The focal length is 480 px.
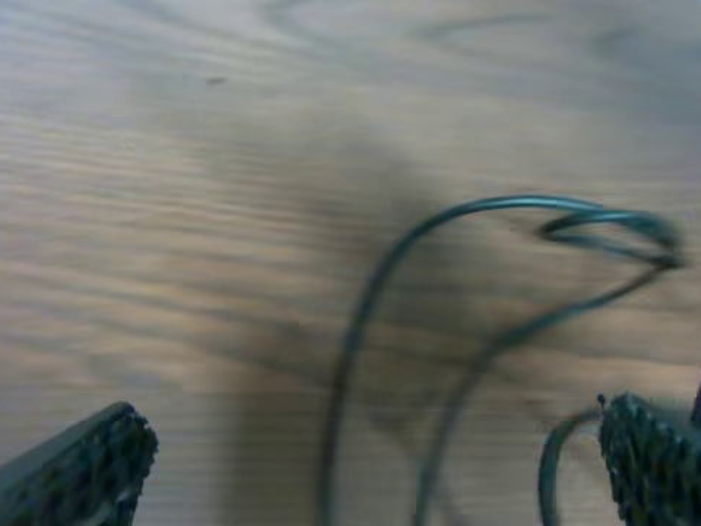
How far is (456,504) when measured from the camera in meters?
0.190

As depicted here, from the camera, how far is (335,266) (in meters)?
0.233

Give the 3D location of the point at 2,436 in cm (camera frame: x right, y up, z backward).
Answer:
(-13.1, -6.5, -18.4)

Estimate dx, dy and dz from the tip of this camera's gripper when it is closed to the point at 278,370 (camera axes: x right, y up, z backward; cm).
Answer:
(-3.5, -1.3, -11.2)

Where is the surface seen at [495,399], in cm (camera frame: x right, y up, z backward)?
(6.6, -6.2, -21.2)

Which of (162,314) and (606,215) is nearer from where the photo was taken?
(162,314)

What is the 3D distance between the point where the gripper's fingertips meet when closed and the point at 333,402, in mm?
112

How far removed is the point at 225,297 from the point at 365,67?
174 mm

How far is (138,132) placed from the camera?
10.06 inches

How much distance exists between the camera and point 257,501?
0.183m

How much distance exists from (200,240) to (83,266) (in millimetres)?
51

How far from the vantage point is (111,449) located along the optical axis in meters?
0.088

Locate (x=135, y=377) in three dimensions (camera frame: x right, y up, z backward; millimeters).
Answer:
(-88, -47, -199)

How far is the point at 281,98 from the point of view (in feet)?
0.916

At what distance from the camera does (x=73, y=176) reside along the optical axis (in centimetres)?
23.9

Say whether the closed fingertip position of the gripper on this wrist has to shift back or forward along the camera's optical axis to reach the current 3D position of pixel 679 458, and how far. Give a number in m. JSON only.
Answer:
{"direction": "back", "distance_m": 0.024}

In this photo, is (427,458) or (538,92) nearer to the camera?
(427,458)

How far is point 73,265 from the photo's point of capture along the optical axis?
218 millimetres

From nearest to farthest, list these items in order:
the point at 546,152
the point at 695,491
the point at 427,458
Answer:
the point at 695,491
the point at 427,458
the point at 546,152

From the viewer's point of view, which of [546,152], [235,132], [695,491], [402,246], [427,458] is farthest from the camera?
[546,152]

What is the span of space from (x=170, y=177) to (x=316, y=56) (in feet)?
0.406

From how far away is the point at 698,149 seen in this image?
12.02 inches

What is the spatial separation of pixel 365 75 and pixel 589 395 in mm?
222

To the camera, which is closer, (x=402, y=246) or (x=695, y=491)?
(x=695, y=491)

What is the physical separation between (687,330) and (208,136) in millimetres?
275

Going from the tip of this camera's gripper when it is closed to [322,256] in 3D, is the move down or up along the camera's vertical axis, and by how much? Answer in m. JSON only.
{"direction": "up", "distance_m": 0.037}
